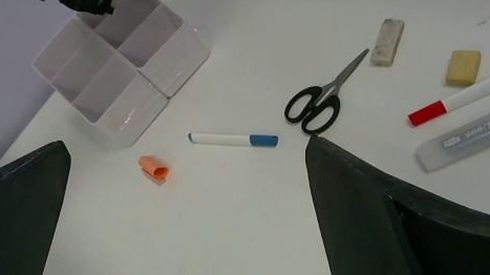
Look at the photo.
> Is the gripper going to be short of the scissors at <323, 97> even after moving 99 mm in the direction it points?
Yep
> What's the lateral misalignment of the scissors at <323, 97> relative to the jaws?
Right 137 mm
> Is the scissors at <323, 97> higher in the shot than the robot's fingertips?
Yep
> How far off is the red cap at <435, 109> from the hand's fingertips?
299 mm
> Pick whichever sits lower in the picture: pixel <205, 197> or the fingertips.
Pixel <205, 197>
